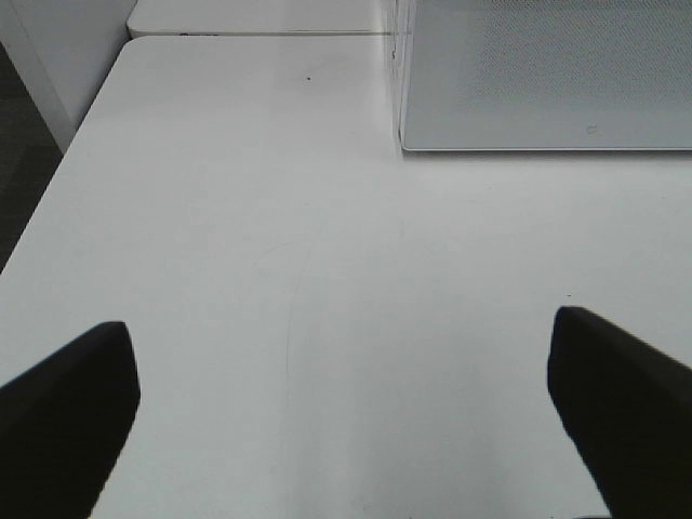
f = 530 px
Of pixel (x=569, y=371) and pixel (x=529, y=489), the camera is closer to pixel (x=569, y=371).
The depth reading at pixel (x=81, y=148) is 0.559 meters.
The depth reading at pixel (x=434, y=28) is 0.419 meters.
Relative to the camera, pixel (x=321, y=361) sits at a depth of 0.385 meters.
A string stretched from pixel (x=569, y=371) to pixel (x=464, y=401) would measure 0.264 meters.
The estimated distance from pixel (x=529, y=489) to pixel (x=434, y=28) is 0.331 meters.
